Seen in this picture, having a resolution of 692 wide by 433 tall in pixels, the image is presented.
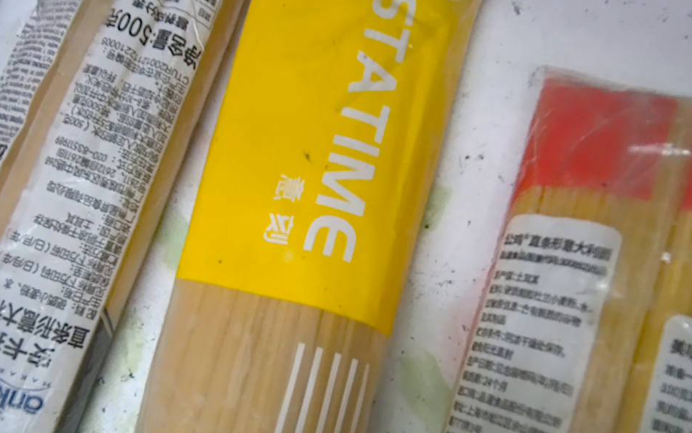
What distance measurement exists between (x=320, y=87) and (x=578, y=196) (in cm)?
9.0

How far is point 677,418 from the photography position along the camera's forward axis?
11.3 centimetres

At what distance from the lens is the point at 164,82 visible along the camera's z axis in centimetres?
19.9

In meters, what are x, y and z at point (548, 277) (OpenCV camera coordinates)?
(0.059, 0.017, 0.137)

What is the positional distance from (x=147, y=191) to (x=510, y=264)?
133 mm

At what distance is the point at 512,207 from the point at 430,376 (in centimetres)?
5.9

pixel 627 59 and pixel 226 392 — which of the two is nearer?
pixel 226 392

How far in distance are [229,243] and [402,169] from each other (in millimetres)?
61

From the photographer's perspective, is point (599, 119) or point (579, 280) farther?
point (599, 119)

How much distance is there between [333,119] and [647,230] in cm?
10.1

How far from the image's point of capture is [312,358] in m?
0.141

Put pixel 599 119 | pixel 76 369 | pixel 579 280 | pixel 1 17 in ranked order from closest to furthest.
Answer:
pixel 579 280 < pixel 599 119 < pixel 76 369 < pixel 1 17

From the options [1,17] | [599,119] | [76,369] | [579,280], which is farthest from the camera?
[1,17]

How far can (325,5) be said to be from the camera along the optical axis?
18.8cm

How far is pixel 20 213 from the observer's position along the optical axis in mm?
181

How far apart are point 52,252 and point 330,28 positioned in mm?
120

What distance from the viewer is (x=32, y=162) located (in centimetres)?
18.7

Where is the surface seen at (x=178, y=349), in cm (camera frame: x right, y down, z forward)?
(-5.2, 3.9, 15.1)

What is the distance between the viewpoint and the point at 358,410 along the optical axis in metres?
0.142

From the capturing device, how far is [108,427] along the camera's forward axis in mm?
179

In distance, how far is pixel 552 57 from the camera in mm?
196

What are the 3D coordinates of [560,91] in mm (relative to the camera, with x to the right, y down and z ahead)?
(71, -37, 166)

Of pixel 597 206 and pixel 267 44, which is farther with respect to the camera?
pixel 267 44
